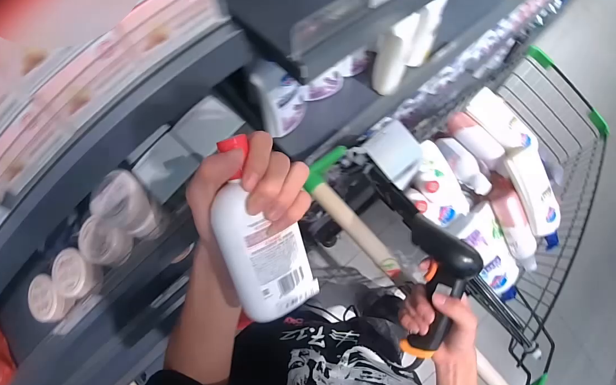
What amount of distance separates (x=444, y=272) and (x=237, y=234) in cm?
23.7

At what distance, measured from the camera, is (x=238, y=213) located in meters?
0.246

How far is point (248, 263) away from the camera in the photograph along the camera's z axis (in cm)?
25.2

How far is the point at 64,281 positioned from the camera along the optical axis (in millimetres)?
365

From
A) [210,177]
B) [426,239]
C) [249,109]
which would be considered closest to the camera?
[210,177]

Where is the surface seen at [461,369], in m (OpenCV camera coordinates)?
(0.190, 0.217, 0.349)

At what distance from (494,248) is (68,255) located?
0.775 m

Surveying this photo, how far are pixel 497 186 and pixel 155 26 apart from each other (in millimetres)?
796

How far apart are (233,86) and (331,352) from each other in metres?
0.551

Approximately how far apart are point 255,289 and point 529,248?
0.690 metres

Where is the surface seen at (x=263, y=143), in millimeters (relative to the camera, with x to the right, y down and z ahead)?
(-34, -37, 255)

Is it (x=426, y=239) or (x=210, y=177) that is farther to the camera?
(x=426, y=239)

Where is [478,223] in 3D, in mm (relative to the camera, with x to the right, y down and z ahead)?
(356, 62, 648)

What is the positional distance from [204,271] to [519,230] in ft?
2.249

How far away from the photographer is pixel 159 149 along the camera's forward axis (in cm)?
39.8

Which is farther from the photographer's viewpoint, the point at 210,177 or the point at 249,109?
the point at 249,109

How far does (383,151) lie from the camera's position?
0.506 m

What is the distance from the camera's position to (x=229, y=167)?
0.236m

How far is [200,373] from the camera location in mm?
311

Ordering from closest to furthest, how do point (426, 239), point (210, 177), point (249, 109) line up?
point (210, 177) → point (426, 239) → point (249, 109)

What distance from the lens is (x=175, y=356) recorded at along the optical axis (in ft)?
1.024

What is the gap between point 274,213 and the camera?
257 mm
